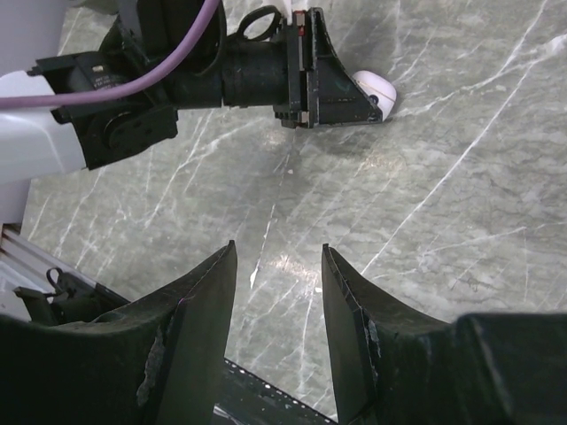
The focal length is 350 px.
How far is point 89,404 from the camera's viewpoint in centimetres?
4.9

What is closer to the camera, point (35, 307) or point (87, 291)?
point (35, 307)

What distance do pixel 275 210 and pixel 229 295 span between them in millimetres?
298

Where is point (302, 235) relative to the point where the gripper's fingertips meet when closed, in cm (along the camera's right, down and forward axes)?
(2.0, 1.1, 26.2)

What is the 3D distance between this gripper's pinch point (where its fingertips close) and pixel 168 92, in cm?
19.3

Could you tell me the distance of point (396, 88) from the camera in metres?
0.371

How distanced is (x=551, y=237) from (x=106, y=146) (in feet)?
1.259

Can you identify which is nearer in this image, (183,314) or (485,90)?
(183,314)

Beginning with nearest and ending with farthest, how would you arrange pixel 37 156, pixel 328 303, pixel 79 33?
pixel 328 303, pixel 37 156, pixel 79 33

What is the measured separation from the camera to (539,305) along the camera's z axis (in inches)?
12.31

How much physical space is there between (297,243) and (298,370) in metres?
0.149

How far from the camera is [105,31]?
0.567 m

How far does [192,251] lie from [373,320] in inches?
17.11

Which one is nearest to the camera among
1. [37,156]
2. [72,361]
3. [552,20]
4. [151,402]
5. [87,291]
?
[72,361]

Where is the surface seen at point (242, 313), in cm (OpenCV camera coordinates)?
(-6.1, 13.2, 44.3)

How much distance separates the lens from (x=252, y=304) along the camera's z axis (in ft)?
1.436

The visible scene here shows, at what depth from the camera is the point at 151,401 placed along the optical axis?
0.221ft

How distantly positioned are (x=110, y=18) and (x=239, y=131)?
1.087ft

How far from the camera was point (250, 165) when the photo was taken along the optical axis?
17.47 inches

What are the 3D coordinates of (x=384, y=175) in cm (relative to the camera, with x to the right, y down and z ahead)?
(10.2, -3.7, 37.3)

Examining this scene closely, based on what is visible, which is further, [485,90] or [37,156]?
[485,90]

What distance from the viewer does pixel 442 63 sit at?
35.2 centimetres

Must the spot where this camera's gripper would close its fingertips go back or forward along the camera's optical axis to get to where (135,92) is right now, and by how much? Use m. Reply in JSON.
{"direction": "forward", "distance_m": 0.093}

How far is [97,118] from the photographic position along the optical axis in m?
0.240

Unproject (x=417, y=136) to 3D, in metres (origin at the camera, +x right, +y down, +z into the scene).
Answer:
(0.132, -0.076, 0.360)

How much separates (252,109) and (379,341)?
425mm

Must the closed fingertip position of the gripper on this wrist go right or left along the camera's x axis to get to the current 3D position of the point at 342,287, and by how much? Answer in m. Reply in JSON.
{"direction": "right", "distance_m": 0.020}
